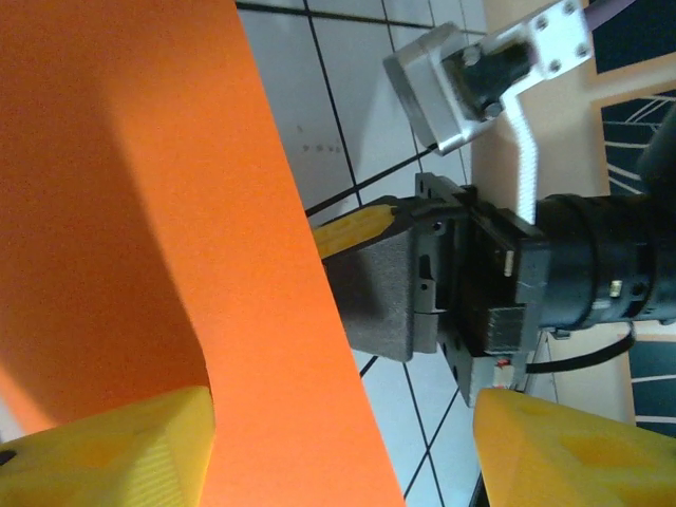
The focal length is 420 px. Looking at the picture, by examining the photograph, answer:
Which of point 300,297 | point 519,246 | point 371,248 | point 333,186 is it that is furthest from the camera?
point 333,186

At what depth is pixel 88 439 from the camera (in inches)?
2.76

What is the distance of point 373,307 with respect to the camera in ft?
0.535

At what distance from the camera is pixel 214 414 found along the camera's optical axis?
0.102m

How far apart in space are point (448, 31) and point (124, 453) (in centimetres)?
14.4

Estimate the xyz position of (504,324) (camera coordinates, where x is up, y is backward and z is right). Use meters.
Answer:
(-0.023, -0.138, 0.056)

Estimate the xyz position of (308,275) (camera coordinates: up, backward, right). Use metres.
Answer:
(-0.005, -0.099, -0.006)

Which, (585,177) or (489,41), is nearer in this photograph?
(489,41)

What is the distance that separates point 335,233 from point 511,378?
0.089m

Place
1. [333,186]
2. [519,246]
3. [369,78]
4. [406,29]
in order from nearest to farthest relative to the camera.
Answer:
[519,246] → [333,186] → [369,78] → [406,29]

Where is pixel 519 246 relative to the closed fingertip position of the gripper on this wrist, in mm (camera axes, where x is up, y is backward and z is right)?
(37, -38, 56)

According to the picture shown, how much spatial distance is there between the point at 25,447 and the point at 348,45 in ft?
0.843

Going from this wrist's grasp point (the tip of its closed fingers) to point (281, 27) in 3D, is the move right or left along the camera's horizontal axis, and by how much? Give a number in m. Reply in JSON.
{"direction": "left", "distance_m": 0.029}

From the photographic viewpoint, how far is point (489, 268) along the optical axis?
5.90 inches

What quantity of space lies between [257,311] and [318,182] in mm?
137

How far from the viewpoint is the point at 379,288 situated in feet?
0.524

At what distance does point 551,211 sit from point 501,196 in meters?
0.026

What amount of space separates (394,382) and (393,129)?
17.6 cm

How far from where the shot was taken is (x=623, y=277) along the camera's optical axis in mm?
159

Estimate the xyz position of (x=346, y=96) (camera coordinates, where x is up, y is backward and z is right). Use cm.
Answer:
(9.7, -25.3, 0.7)

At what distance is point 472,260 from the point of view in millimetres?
161

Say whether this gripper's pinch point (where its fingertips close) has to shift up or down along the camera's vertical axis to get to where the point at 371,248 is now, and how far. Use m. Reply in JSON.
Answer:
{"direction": "up", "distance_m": 0.037}

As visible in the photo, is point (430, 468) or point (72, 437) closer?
point (72, 437)

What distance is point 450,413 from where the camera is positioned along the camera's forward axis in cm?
34.7

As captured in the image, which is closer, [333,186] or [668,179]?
[668,179]

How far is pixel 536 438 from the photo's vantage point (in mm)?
68

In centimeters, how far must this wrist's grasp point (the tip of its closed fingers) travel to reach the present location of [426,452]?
24.8
